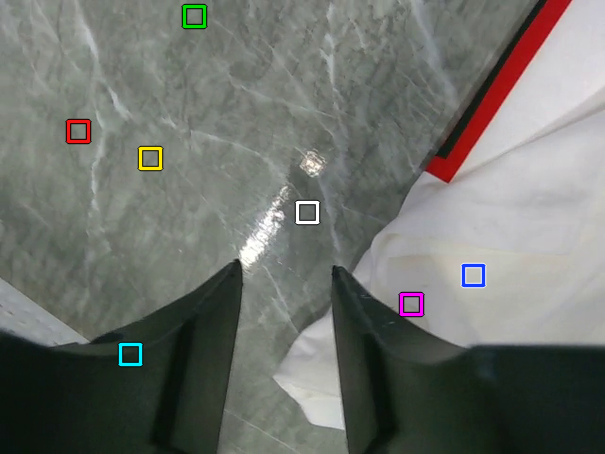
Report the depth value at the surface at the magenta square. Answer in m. 0.211 m
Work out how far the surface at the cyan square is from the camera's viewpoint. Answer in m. 0.057 m
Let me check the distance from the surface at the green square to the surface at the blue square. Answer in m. 0.218 m
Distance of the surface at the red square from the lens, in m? 0.231 m
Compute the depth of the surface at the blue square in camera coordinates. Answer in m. 0.209 m
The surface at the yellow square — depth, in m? 0.231 m
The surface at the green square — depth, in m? 0.211 m
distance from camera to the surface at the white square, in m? 0.228 m
